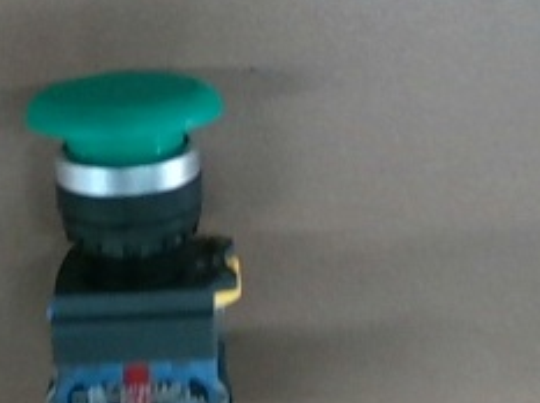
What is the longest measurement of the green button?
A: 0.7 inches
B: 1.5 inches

B

